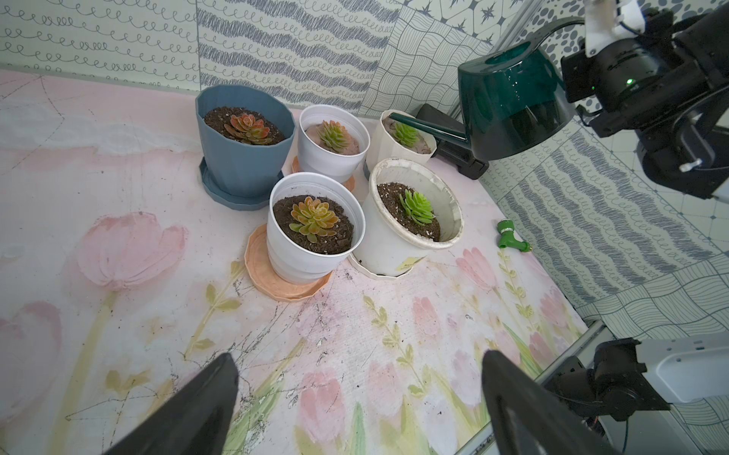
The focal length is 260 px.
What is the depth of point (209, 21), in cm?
47.9
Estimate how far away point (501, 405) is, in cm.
8.5
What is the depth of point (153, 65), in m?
0.50
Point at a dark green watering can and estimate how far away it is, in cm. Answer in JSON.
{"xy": [515, 105], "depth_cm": 41.1}
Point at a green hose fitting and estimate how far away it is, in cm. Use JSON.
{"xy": [505, 228], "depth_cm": 68.7}
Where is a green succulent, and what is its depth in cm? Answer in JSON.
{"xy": [416, 204], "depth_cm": 41.6}
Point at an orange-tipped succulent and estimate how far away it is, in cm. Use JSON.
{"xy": [312, 214], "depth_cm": 33.3}
